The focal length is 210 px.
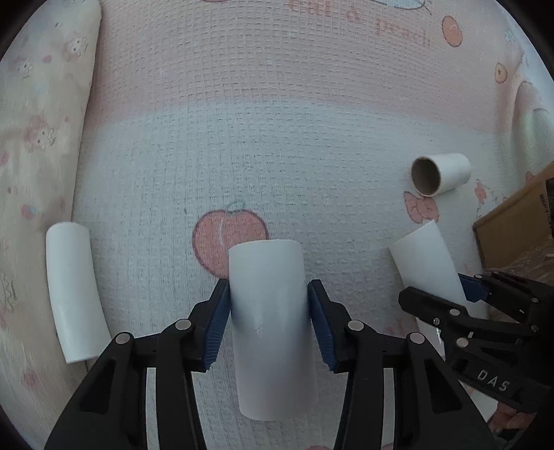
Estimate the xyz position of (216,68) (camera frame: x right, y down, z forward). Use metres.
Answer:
(-0.063, -0.177, 0.177)

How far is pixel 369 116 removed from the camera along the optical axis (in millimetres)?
218

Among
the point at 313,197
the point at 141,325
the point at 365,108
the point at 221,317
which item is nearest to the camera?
the point at 221,317

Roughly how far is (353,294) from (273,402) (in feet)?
0.312

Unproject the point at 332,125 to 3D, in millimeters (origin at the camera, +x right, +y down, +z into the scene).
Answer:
(63, -114, 204)

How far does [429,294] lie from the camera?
4.59 inches

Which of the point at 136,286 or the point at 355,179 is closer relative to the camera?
the point at 136,286

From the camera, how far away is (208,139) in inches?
7.09

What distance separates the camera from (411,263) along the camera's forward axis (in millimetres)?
139

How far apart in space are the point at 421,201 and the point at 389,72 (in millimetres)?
171

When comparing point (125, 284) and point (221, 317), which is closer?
point (221, 317)

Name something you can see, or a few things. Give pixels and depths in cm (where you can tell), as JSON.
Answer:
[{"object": "white cardboard tube", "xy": [272, 329], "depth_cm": 9.4}, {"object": "brown cardboard box", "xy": [516, 228]}]

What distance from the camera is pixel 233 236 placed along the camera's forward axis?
151 mm

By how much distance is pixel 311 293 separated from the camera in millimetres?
105

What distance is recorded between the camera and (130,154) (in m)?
0.168

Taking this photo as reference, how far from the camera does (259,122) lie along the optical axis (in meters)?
0.193

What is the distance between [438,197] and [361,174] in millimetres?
109
